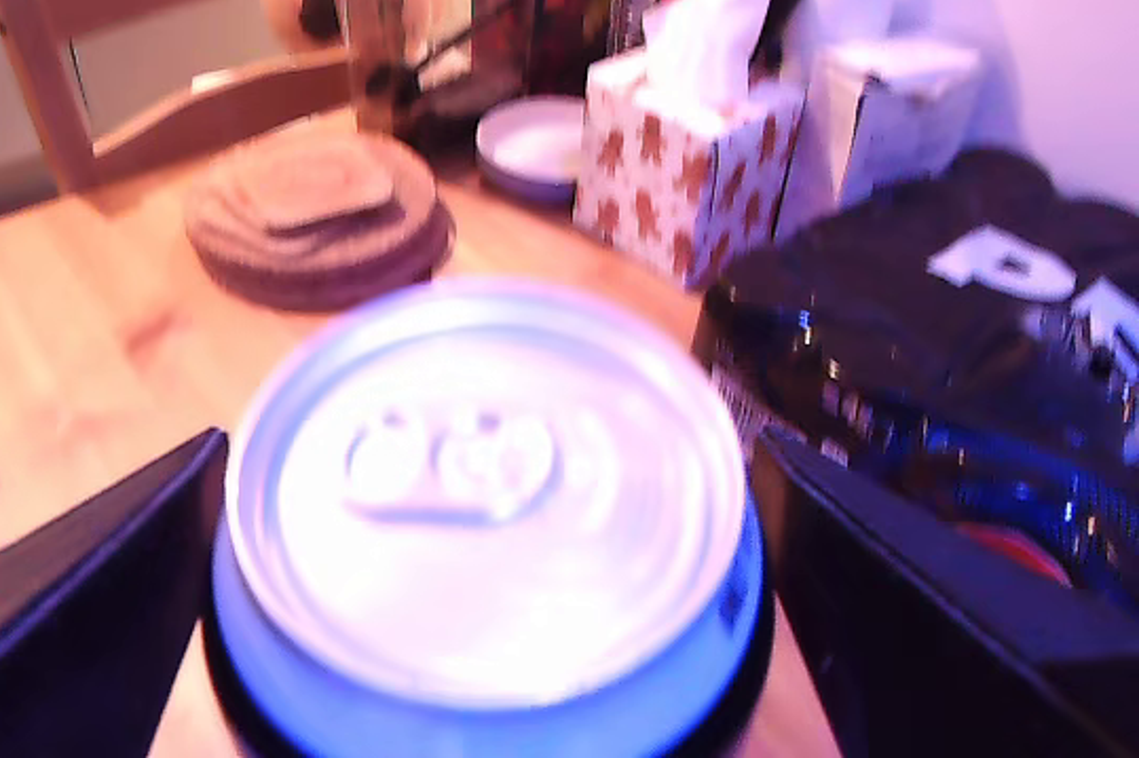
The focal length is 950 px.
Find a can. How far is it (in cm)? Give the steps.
Pixel: (489, 547)
Edges: (224, 521), (752, 515)
Span in pixels = sqrt((752 - 224)^2 + (521 - 515)^2) = 528 px
Actual span: about 5.5 cm
Depth = focal length * actual span / span in pixels = 950 * 5.5 / 528 = 9.9 cm
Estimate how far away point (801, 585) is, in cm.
11.6
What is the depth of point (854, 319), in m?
0.461
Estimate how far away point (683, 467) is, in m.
0.104
